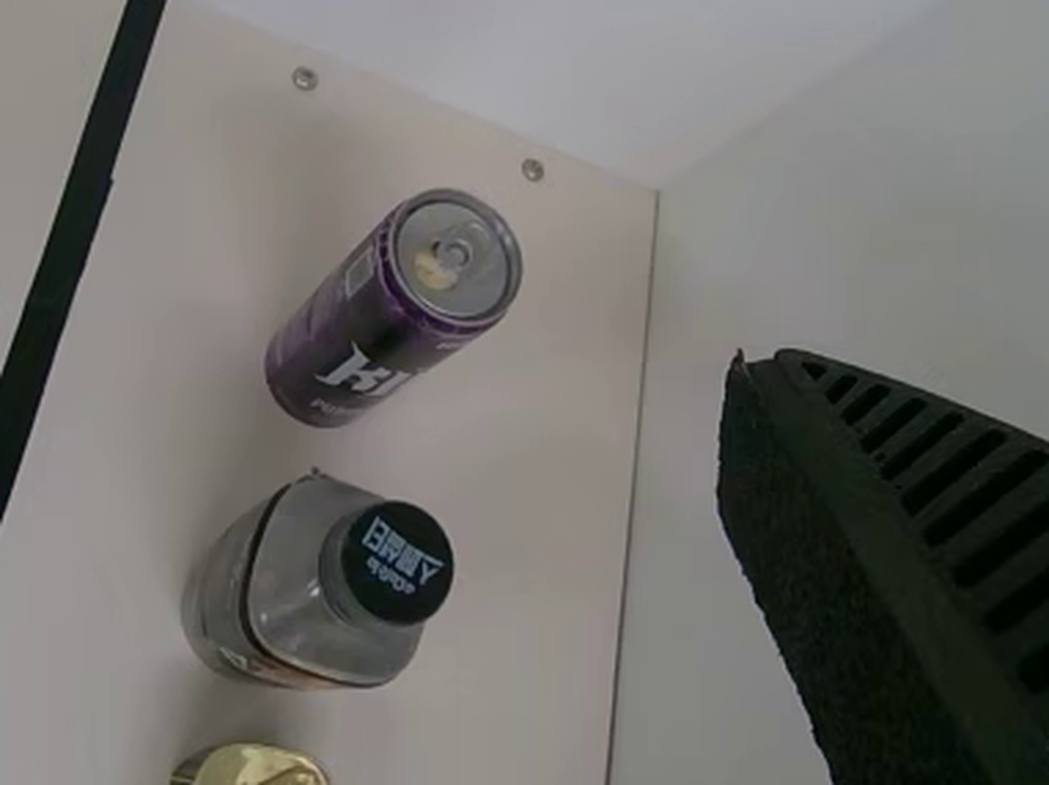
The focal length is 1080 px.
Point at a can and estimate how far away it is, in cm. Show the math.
Pixel: (374, 319)
Edges: (341, 263), (438, 360)
Apparent size = sqrt((438 - 341)^2 + (360 - 263)^2) = 137 px
True size: about 5.3 cm
Distance from the camera = focal length * true size / apparent size = 1080 * 5.3 / 137 = 41.8 cm
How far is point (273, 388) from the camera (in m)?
0.506
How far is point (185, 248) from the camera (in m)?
0.515
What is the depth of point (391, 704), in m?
0.485
